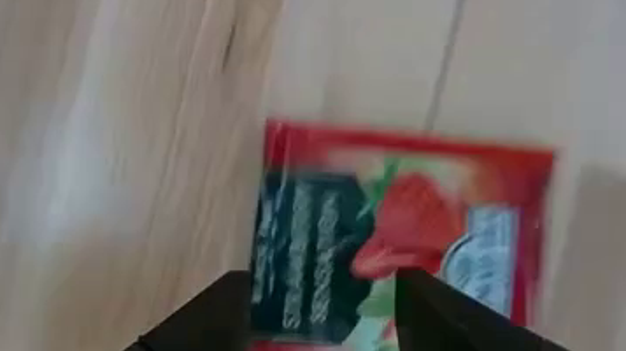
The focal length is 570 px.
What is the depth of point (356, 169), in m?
0.143
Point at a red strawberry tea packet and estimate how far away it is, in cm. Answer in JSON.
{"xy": [383, 202], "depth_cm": 14.3}
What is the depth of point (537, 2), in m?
0.149
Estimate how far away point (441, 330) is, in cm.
8.3
